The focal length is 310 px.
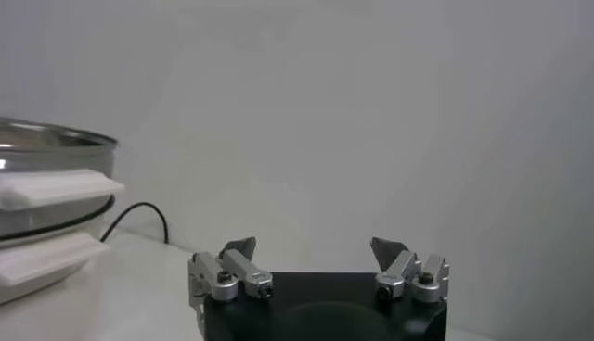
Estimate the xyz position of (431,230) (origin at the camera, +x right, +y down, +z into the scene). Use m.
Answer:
(0.222, 0.091, 0.513)

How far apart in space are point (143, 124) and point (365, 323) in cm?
65.2

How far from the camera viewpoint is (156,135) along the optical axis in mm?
639

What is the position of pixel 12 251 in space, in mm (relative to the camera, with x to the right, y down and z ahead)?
(-223, 59, 236)

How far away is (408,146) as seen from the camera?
1.680 ft

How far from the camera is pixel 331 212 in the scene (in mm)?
555

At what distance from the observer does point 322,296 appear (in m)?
0.15

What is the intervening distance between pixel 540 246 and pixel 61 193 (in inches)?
24.47

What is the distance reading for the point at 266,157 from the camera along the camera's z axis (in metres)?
0.58

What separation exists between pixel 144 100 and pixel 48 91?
0.26 m

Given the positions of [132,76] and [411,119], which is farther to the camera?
[132,76]

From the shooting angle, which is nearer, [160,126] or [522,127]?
[522,127]

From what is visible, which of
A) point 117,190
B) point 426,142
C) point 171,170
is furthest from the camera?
point 171,170

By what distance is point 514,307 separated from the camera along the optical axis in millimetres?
491

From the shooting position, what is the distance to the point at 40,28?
27.30 inches

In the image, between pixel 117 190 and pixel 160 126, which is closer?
pixel 117 190

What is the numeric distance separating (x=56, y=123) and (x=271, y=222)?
562 mm

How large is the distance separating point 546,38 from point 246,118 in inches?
19.52

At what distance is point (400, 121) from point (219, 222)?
39.1 cm

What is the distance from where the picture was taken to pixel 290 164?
1.863ft

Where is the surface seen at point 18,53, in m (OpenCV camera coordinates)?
(-0.661, -0.289, 0.713)

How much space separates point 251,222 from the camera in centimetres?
59.5

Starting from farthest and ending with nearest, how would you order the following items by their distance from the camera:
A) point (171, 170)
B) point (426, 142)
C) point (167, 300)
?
point (171, 170) → point (426, 142) → point (167, 300)
